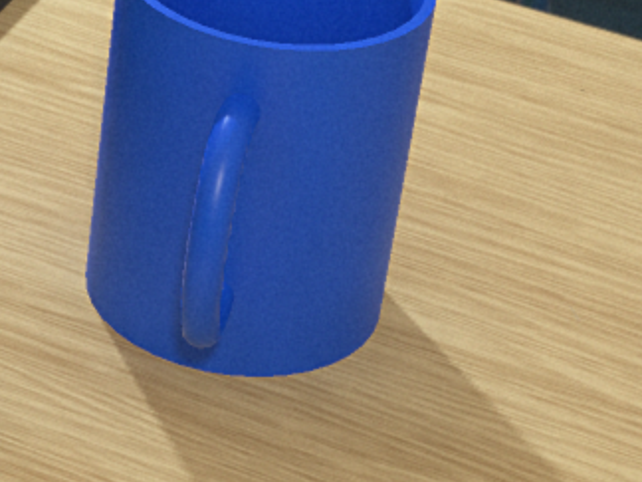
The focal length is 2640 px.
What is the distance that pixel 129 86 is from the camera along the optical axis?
2.217 feet

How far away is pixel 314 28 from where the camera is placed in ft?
2.402

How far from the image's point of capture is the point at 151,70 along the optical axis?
2.185ft

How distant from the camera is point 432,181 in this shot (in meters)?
0.800

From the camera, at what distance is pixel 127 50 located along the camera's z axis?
2.208 feet

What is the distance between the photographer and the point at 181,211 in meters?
0.678
